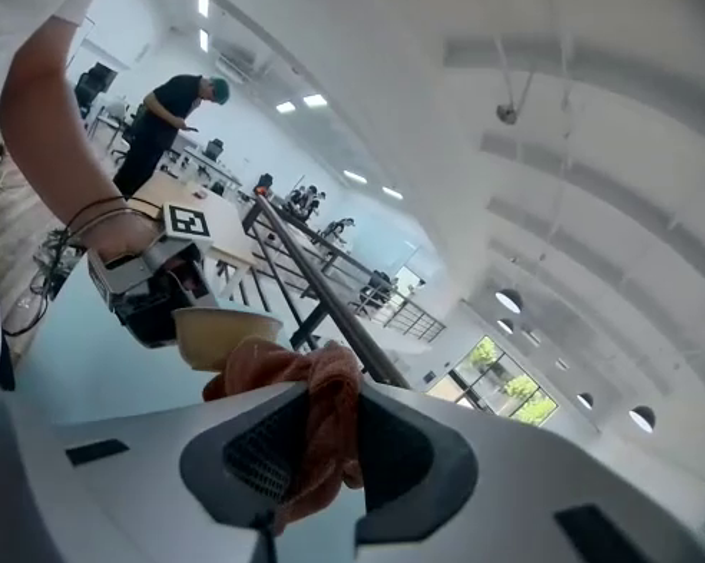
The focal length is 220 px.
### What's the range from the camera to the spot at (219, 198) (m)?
1.81 m

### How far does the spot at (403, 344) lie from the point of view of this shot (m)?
5.67 m

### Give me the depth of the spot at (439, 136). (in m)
2.56 m

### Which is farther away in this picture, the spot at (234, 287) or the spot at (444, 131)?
The spot at (444, 131)

